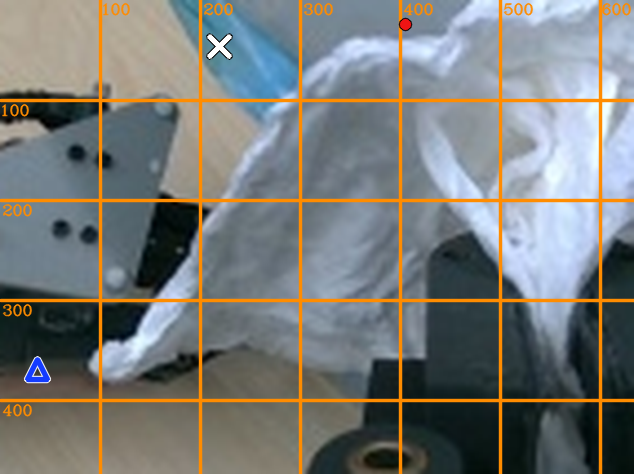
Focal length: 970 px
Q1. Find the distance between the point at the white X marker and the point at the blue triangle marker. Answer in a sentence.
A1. The estimated distance from the point at the blue triangle marker to the point at the white X marker is 12.0 cm.

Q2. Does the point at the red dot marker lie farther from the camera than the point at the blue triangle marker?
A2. No.

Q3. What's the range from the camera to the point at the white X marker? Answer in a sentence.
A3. The depth of the point at the white X marker is 25.3 cm.

